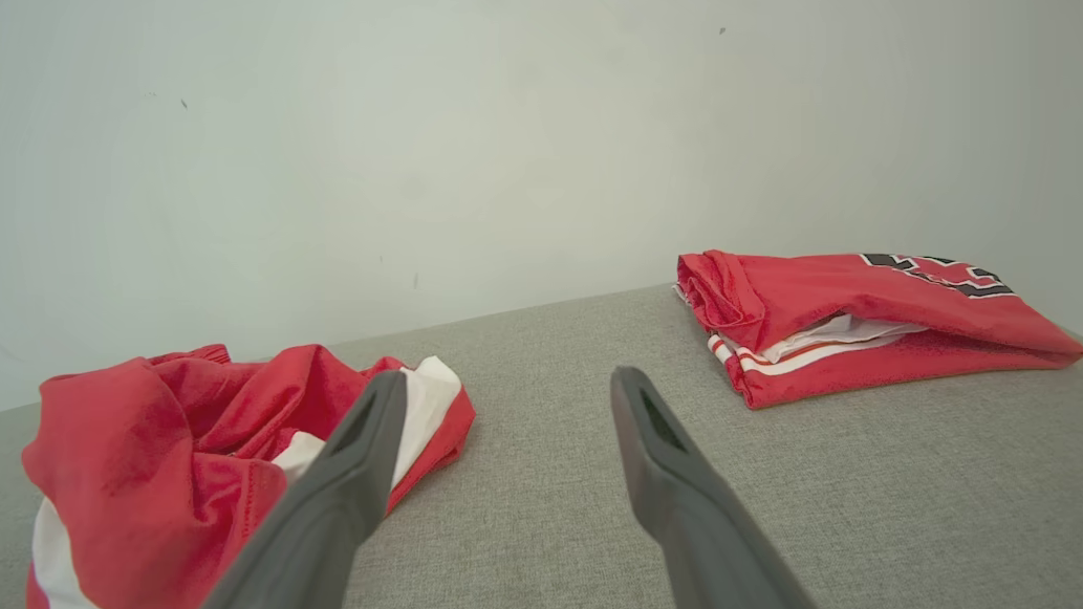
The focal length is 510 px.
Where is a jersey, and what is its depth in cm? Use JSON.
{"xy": [862, 314], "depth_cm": 29.2}
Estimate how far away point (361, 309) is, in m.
0.647
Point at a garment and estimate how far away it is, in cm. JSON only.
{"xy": [160, 468], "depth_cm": 19.3}
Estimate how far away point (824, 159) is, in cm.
56.3
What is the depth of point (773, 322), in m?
0.307
